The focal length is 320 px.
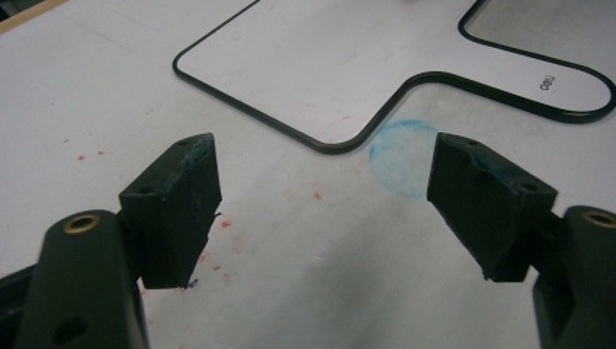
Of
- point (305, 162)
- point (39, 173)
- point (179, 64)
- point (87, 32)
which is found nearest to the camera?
point (305, 162)

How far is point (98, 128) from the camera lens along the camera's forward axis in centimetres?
20.2

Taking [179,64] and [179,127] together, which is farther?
[179,64]

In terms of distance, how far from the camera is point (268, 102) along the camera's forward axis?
0.620 ft

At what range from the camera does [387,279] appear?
124mm

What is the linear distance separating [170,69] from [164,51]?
2.7 cm

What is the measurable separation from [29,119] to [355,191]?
230 mm

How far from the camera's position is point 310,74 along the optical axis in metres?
0.20

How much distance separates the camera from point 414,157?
156mm

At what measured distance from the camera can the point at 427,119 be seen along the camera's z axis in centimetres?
16.9

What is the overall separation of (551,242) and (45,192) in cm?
22.7

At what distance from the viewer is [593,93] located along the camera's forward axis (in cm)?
15.8

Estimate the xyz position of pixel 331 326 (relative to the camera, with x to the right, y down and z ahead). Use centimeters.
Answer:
(1.0, 5.7, 11.7)

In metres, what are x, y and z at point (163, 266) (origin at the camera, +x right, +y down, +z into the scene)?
(-0.036, 0.023, 0.078)

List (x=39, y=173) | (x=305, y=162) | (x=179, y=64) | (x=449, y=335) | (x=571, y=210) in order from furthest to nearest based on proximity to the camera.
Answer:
(x=179, y=64)
(x=39, y=173)
(x=305, y=162)
(x=449, y=335)
(x=571, y=210)

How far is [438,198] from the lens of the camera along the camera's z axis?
0.10 m

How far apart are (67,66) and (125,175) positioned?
0.15 metres

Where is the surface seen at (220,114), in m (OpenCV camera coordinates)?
(-0.053, -0.037, 0.193)

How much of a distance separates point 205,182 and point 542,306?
3.62 inches

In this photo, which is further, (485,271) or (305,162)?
(305,162)

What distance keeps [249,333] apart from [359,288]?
4.6cm

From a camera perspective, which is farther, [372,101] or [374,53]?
[374,53]

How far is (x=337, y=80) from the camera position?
7.55 inches
